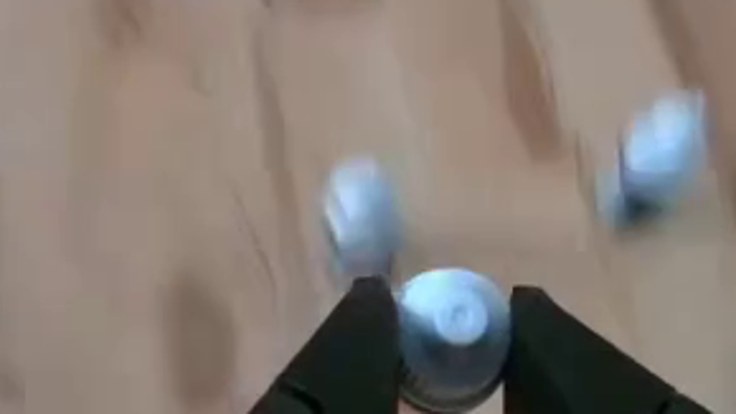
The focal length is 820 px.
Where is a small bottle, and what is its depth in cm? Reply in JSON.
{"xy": [663, 143], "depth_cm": 20.3}
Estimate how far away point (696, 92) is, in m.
0.26
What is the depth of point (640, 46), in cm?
26.3
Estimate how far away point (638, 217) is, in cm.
23.5
